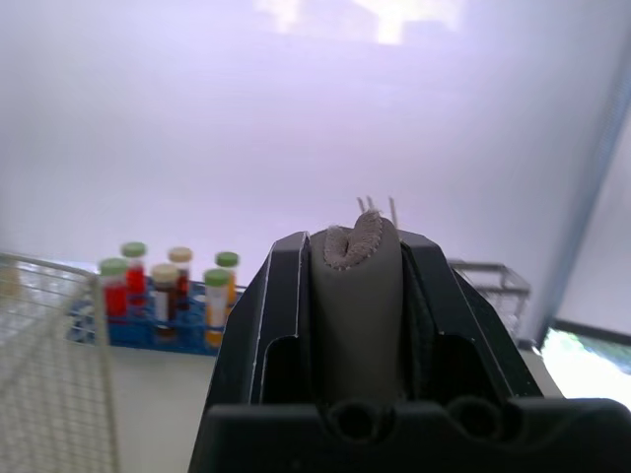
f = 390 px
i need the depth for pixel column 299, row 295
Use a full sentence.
Looking through the camera, pixel column 299, row 295 is about 67 millimeters away.
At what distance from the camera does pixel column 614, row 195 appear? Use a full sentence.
From the viewpoint of this photo, pixel column 614, row 195 is 673 millimeters away.
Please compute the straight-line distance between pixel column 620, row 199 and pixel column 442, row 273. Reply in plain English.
Straight-line distance, pixel column 620, row 199 to pixel column 442, row 273: 802 millimeters.
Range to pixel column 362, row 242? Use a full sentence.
Looking through the camera, pixel column 362, row 242 is about 75 millimeters away.
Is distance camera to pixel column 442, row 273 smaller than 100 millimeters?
yes
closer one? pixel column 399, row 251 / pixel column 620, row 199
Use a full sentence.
The nearer to the camera, of pixel column 399, row 251 and pixel column 620, row 199, is pixel column 399, row 251.
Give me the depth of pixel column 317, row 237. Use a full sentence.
The range from the camera to pixel column 317, row 237 is 84 millimeters.
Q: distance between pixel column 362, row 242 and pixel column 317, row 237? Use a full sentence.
The 3D distance between pixel column 362, row 242 and pixel column 317, row 237 comes to 12 millimeters.
